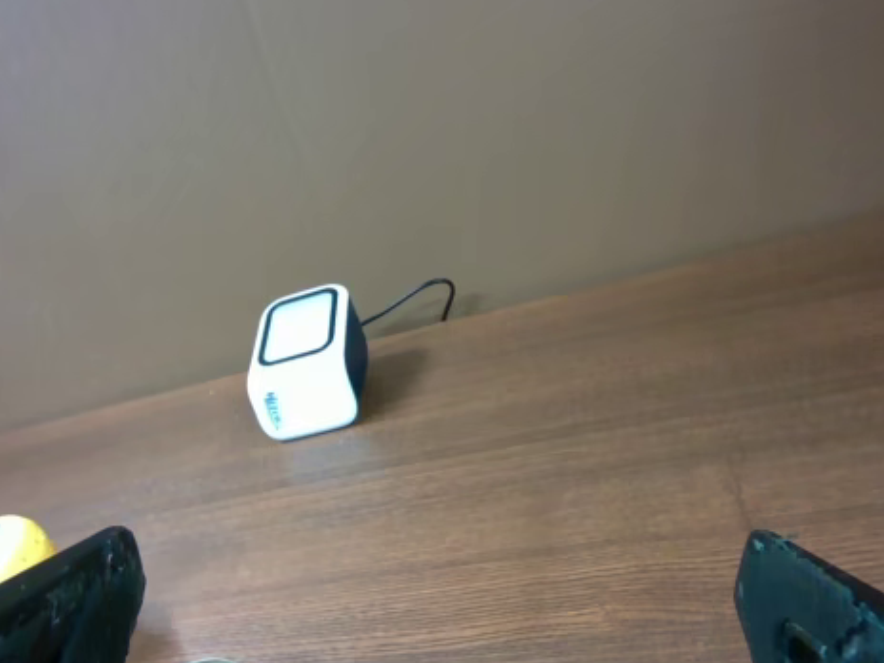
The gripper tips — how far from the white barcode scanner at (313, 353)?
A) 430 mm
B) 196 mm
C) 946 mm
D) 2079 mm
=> A) 430 mm
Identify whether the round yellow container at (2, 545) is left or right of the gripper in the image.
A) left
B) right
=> A) left
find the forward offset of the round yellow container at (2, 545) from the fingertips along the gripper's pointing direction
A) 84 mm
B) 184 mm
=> B) 184 mm
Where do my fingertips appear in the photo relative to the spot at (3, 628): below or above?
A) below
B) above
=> B) above
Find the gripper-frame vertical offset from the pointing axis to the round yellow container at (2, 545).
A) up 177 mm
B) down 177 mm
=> B) down 177 mm
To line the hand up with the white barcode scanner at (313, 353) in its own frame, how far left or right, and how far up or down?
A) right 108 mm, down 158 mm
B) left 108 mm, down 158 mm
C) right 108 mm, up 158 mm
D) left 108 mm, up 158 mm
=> B) left 108 mm, down 158 mm
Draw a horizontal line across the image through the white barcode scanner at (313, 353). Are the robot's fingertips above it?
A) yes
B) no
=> B) no
